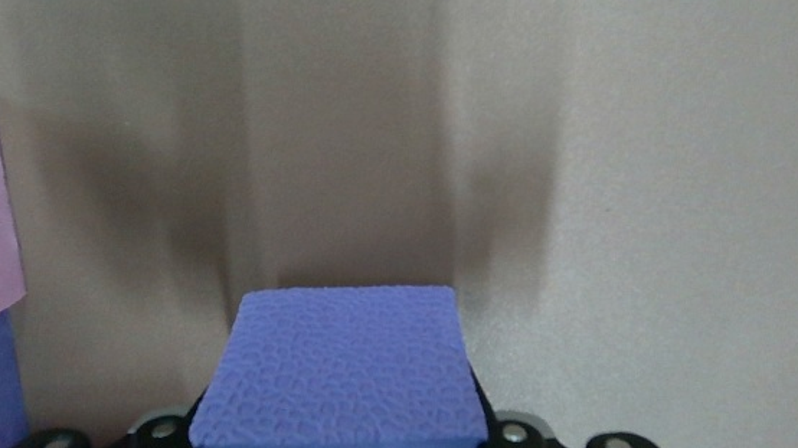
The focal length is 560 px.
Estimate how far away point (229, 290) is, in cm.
16.5
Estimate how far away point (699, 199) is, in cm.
15.0
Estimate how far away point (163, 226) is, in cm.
16.1
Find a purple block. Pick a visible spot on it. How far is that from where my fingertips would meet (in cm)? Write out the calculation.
Where the fingertips would meet: at (349, 400), depth ≈ 16.4 cm
Purple block: at (340, 417), depth ≈ 10.7 cm
Ahead = object depth - fingertip depth = 10.7 - 16.4 = -5.7 cm
Right of the fingertips ≈ 0.2 cm
Down from the fingertips ≈ -1.8 cm
Straight-line distance = √(ahead² + right² + down²) = √((-5.7)² + 0.2² + (-1.8)²) = 6.0 cm
